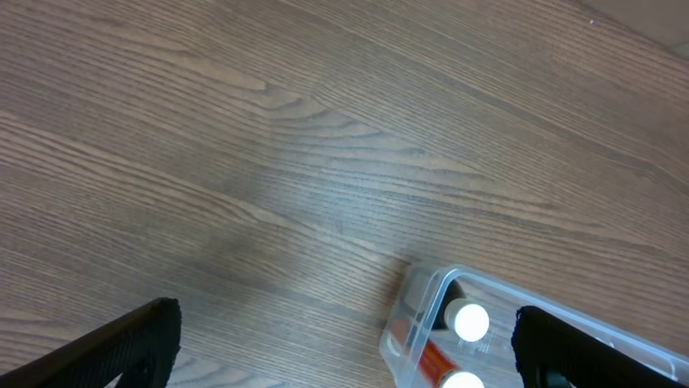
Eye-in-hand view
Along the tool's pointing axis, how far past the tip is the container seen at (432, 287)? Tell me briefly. 18.3 cm.
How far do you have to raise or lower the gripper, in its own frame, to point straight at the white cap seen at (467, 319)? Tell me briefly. You'd move 13.7 cm down.
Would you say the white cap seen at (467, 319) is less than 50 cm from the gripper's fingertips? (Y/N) Y
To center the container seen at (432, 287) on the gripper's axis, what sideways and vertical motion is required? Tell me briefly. Shift 8.0 cm right and 14.7 cm down.
